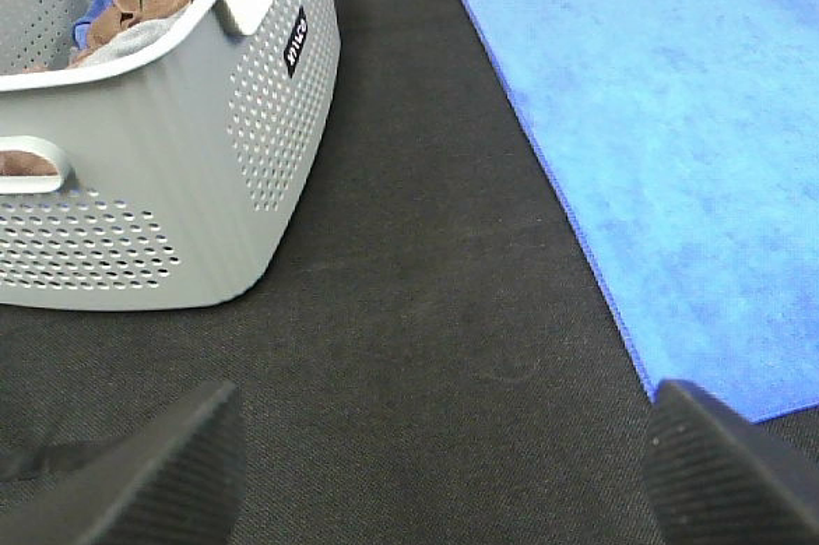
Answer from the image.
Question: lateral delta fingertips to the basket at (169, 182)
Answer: Left by 0.140 m

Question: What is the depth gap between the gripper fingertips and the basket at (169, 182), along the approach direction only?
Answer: 0.251 m

